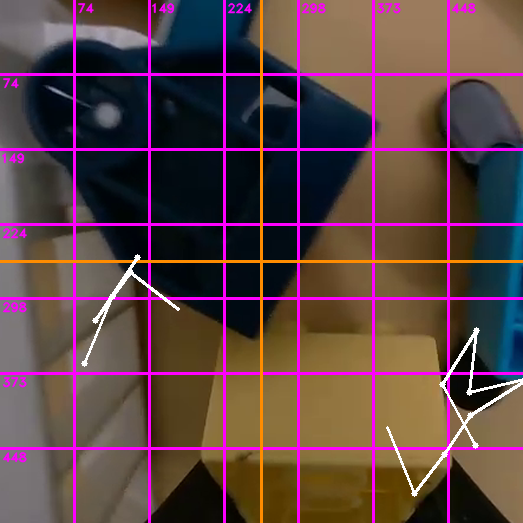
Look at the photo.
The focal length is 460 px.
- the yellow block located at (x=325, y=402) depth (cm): 6.7
